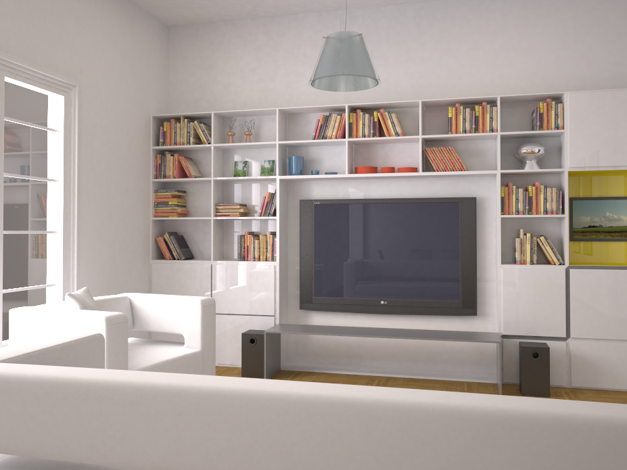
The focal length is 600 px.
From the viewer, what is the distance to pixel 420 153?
5.35 m

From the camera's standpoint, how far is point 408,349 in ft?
18.6

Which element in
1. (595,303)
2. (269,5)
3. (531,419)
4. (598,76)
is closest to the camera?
(531,419)

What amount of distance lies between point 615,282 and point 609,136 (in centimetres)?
120

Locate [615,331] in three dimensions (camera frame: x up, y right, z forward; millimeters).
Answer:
(-784, 2465, 4964)

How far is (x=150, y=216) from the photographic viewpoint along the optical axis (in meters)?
6.00

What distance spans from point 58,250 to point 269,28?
10.0 feet

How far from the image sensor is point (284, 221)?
5844mm

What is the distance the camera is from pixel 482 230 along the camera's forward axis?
5.50 metres

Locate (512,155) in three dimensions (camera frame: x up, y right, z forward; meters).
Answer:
(0.72, 1.80, 5.44)

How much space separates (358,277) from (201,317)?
1.98 metres

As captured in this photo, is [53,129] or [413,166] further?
[413,166]

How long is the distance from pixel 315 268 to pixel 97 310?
2.43 m

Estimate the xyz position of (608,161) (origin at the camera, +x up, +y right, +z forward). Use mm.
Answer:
(602, 2428, 4964)

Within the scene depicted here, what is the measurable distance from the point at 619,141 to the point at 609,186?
462 millimetres

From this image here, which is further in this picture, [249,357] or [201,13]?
[201,13]

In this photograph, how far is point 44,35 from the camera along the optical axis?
4.46 m

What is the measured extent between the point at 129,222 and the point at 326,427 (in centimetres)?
441

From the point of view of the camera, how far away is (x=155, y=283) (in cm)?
598

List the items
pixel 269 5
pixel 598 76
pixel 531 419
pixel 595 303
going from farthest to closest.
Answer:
pixel 269 5
pixel 598 76
pixel 595 303
pixel 531 419

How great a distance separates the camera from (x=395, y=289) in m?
5.62

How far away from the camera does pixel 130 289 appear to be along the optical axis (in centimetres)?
564

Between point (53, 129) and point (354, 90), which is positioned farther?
point (53, 129)
